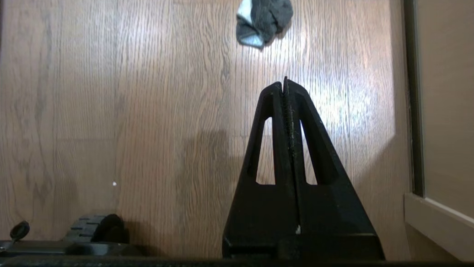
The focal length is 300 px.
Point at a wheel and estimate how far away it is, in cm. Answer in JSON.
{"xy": [94, 228], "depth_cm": 51.5}
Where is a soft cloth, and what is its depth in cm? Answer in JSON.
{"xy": [265, 9], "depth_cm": 57.9}
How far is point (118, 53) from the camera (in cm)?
64.9
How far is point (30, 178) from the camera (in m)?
0.63
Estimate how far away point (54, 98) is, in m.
0.65
